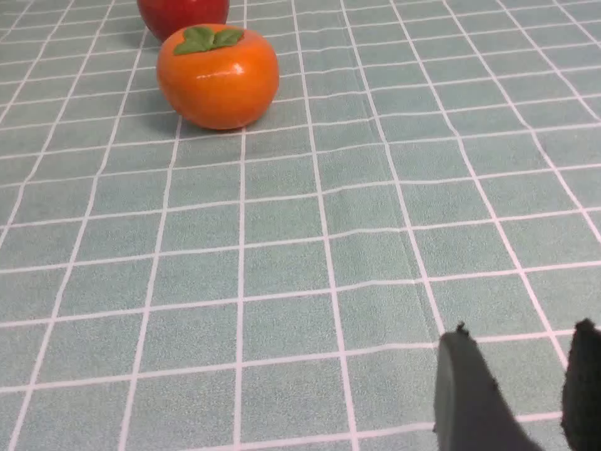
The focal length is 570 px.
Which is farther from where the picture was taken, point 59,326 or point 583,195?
point 583,195

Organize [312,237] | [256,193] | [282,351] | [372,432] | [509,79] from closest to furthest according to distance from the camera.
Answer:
[372,432] < [282,351] < [312,237] < [256,193] < [509,79]

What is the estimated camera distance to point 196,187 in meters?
0.366

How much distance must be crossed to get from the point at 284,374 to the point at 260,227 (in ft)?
0.337

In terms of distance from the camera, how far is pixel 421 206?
334 mm

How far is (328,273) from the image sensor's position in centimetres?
30.1

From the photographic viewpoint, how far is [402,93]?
0.434 meters

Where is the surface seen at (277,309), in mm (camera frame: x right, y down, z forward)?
(-12, 42, 284)

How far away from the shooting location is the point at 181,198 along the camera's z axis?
1.179 ft

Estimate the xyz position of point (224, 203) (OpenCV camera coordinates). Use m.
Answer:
(-0.047, -0.014, 0.352)

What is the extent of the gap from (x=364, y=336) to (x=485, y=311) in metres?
0.060

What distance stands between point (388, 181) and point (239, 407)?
17.2 cm

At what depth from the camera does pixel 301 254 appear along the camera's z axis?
1.027ft

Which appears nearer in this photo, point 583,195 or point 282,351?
point 282,351

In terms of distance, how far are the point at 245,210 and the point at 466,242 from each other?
0.428 feet

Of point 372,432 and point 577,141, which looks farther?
point 577,141

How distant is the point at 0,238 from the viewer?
344mm

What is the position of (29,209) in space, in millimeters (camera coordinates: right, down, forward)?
(-173, -10, 363)

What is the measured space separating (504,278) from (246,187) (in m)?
0.164

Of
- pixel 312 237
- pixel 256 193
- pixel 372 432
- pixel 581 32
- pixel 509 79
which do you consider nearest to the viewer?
pixel 372 432

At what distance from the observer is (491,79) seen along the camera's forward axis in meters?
0.438

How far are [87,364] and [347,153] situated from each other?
20.7 cm

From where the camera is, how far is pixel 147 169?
384 millimetres
